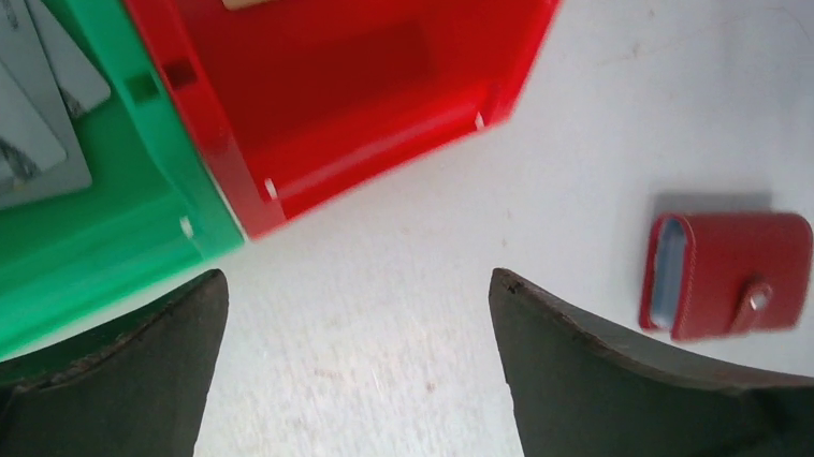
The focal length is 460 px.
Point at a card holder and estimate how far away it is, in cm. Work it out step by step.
Location: (728, 268)
Edge pixels: (725, 214), (726, 336)
Size in pixels = sqrt((726 - 725)**2 + (336 - 214)**2) = 122 px
Actual size ~ 7.1 cm
Distance = focal length * actual size / size in pixels = 460 * 7.1 / 122 = 26.8 cm
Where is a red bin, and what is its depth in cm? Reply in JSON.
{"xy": [332, 79], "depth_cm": 19.6}
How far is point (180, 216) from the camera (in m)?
0.158
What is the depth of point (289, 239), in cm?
20.5
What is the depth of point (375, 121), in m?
0.182
